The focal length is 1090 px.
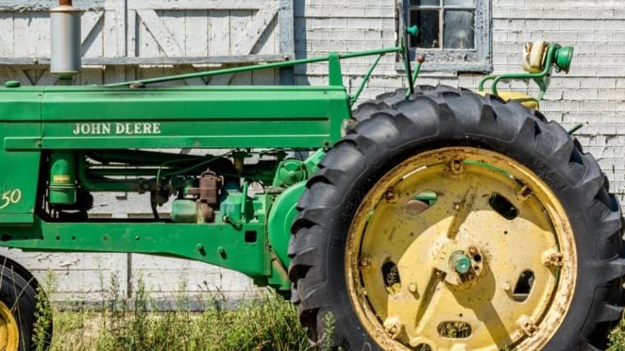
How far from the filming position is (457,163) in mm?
4867

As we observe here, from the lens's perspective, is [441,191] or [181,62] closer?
[441,191]

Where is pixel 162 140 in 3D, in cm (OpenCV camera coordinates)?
(-74, -18, 543)

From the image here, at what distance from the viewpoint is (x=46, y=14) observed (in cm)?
861

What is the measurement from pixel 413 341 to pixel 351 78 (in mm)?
3965

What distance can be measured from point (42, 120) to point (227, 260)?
1.15 meters

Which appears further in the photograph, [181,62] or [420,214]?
[181,62]

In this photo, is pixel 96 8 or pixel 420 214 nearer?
pixel 420 214

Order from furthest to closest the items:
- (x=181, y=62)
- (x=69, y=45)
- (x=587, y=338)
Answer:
(x=181, y=62) > (x=69, y=45) > (x=587, y=338)

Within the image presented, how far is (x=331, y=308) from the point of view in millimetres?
4719

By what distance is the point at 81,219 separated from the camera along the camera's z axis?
5.69 metres

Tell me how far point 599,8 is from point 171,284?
159 inches

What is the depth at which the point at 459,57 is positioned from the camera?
8.63 metres

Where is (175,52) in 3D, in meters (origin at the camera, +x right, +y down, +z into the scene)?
(-1.07, -0.96, 8.52)

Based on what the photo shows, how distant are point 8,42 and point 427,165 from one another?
4816 millimetres

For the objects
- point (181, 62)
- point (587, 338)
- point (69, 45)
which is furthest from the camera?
point (181, 62)

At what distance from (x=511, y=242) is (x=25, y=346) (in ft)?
7.65

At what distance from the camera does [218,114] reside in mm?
5426

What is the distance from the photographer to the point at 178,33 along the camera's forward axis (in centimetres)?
855

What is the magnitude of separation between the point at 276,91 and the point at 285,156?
476mm

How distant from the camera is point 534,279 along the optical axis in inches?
192

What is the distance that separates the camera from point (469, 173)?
492 centimetres

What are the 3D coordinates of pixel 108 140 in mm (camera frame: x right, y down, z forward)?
(-1010, -175, 5430)
